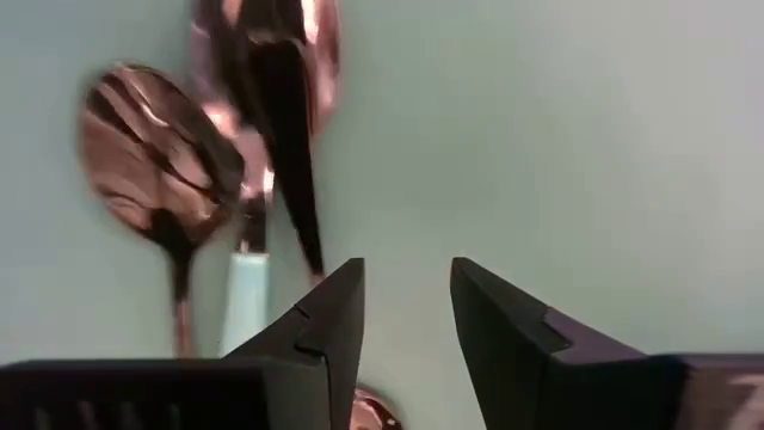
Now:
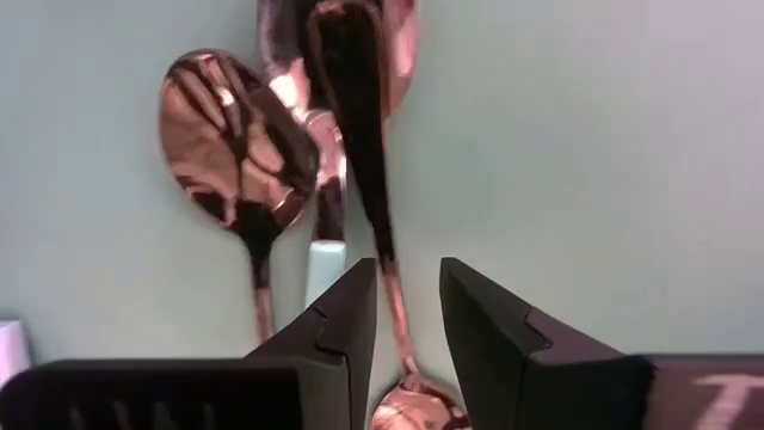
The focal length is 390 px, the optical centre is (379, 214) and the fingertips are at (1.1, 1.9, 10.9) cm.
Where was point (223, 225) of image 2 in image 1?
[144, 235]
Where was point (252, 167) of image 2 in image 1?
[173, 179]
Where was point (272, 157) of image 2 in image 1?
[195, 169]
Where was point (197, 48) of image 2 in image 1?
[121, 61]
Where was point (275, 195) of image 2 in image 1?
[197, 206]
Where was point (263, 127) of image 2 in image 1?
[186, 140]
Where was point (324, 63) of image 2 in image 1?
[253, 90]
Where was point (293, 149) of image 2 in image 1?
[216, 163]
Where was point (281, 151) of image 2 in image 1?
[204, 164]
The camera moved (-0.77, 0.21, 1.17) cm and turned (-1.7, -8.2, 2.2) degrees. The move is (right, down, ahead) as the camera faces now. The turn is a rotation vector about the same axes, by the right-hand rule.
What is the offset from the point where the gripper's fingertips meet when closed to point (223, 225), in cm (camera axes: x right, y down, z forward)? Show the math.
Same point in image 1: (144, 235)
Lens distortion: small
Without the rotation = (144, 235) rotated by (1.7, 8.2, -2.2) degrees = (215, 230)
Shift in x = 215 − 223 = -8 px, too small to triangulate
Depth by eye ≈ 11.2 cm
Right of the camera = (x − centre x) × depth ÷ focal length = (223 − 379) × 11.2 ÷ 390 = -4.5 cm
Down from the camera = (y − centre y) × depth ÷ focal length = (225 − 214) × 11.2 ÷ 390 = 0.3 cm
Offset = (right, down, depth) − fingertips = (-4.5, 0.3, 11.2) − (1.1, 1.9, 10.9) = (-5.6, -1.6, 0.3) cm
Between the fingers? no
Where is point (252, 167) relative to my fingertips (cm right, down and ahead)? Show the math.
Same point in image 1: (173, 179)
Lens distortion: small, but the point shifts too little to triangulate reliably
Depth by eye ≈ 10.4 cm
Right of the camera = (x − centre x) × depth ÷ focal length = (252 − 379) × 10.4 ÷ 390 = -3.4 cm
Down from the camera = (y − centre y) × depth ÷ focal length = (167 − 214) × 10.4 ÷ 390 = -1.3 cm
Offset = (right, down, depth) − fingertips = (-3.4, -1.3, 10.4) − (1.1, 1.9, 10.9) = (-4.5, -3.2, -0.5) cm
Between the fingers? no
